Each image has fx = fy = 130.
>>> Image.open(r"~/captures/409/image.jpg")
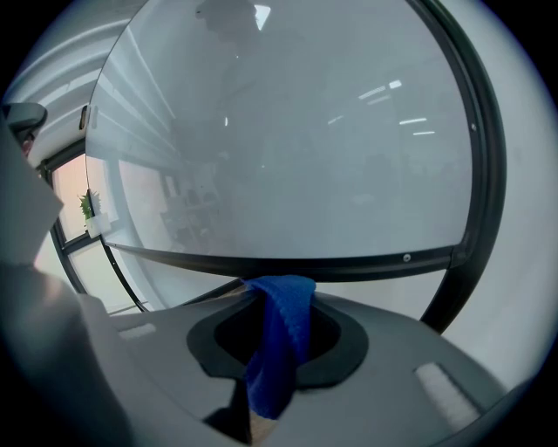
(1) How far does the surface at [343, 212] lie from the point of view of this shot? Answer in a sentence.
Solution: The depth is 3.0 in.
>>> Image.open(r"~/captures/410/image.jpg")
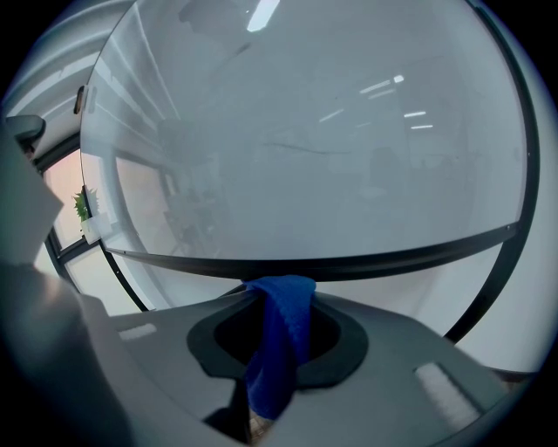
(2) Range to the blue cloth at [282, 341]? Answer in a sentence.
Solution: It's about 3.1 in away.
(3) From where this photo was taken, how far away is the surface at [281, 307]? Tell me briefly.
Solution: Close to 3.2 in.
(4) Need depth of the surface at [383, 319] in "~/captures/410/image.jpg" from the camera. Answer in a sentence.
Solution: It's 1.9 in away.
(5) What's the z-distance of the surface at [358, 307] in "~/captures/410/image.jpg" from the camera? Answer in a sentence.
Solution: Its depth is about 2.6 in.
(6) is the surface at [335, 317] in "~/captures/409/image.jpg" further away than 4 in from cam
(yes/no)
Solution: No.
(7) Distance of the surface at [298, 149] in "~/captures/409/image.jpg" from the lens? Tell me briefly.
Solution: Looks like 2.8 in.
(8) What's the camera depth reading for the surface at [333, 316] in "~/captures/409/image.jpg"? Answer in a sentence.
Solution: The surface at [333, 316] in "~/captures/409/image.jpg" sits about 2.4 in away.
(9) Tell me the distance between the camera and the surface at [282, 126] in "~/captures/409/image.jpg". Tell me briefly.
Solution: Close to 2.7 in.
